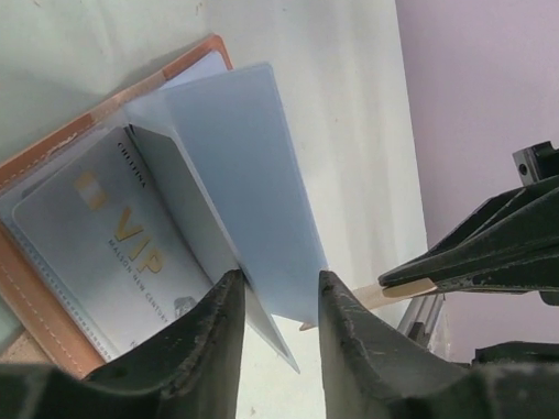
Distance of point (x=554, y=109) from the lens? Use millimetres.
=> 636 millimetres.
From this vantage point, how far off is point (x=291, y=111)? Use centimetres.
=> 30.8 centimetres.
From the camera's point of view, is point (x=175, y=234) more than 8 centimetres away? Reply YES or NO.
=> YES.
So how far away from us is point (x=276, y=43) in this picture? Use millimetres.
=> 297 millimetres.
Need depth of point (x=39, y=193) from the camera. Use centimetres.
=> 14.3 centimetres.
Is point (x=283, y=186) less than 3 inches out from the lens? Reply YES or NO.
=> NO.
